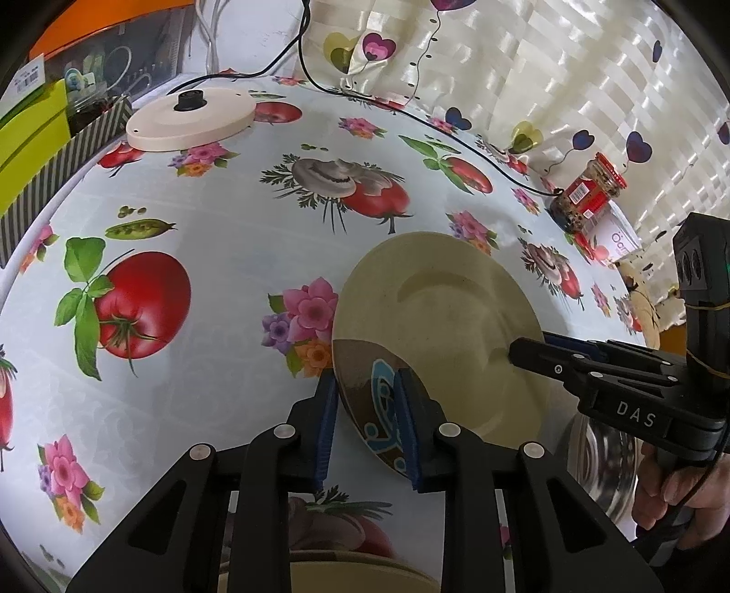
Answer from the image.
foreground pick, the spot at pixel (365, 190) vs the spot at pixel (346, 430) - The spot at pixel (346, 430)
depth of the spot at pixel (221, 254) - 0.149 metres
more distant of the spot at pixel (560, 314) / the spot at pixel (328, 481) - The spot at pixel (560, 314)
the spot at pixel (446, 298) depth estimate - 0.162 metres
the spot at pixel (261, 128) depth - 0.223 metres
